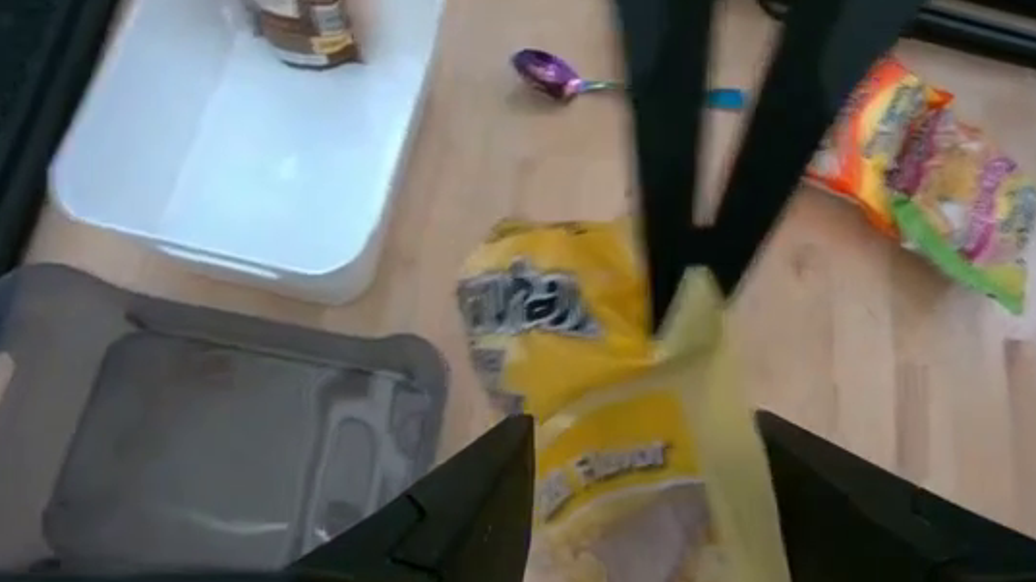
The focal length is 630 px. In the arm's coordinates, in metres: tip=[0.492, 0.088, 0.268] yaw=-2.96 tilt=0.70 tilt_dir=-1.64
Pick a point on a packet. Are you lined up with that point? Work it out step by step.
Packet: pixel (963, 192)
Where the gripper would land if it went straight down: (633, 432)
Offset right in the picture: about 0.302 m
Offset up in the picture: about 0.205 m
Picture right, in the arm's axes = (cos(yaw), sin(yaw)) = (cos(-2.96), sin(-2.96)) = (-0.984, -0.181)
Picture up, in the arm's axes = (-sin(yaw), cos(yaw)) = (0.181, -0.984)
Move = offset right * picture right + offset up * picture up = 0.302 * (-0.984, -0.181) + 0.205 * (0.181, -0.984) = (-0.260, -0.256) m
New position = tip + move = (0.492, 0.088) + (-0.260, -0.256) = (0.232, -0.168) m
Length of the move = sqrt((-0.260)^2 + (-0.256)^2) = 0.365 m
Lined up (within 0.02 m)? 0.365 >= 0.02, so no
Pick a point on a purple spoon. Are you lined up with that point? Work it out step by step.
Purple spoon: pixel (546, 72)
Where the gripper would land if it went straight down: (633, 432)
Offset right in the picture: about 0.016 m, ignoring height (the point only appears left of the landing spot because of the viewpoint)
Offset up in the picture: about 0.274 m
Picture right, in the arm's axes = (cos(yaw), sin(yaw)) = (cos(-2.96), sin(-2.96)) = (-0.984, -0.181)
Picture up, in the arm's axes = (-sin(yaw), cos(yaw)) = (0.181, -0.984)
Move = offset right * picture right + offset up * picture up = 0.016 * (-0.984, -0.181) + 0.274 * (0.181, -0.984) = (0.034, -0.273) m
New position = tip + move = (0.492, 0.088) + (0.034, -0.273) = (0.526, -0.185) m
Length of the move = sqrt(0.034^2 + (-0.273)^2) = 0.275 m
Lined up (within 0.02 m)? 0.275 >= 0.02, so no
